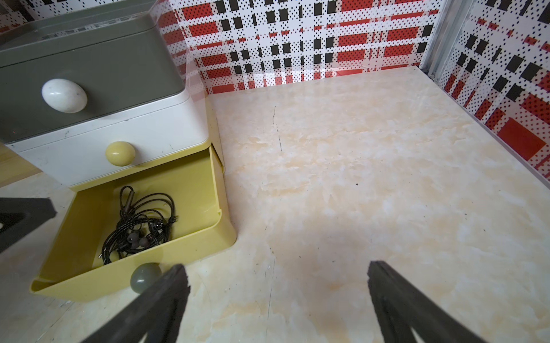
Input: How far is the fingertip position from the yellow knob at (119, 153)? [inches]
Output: ~9.4 in
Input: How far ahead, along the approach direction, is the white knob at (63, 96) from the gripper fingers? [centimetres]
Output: ~12.1 cm
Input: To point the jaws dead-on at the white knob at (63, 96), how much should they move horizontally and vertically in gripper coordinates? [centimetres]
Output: left: 19.8 cm and up: 6.4 cm
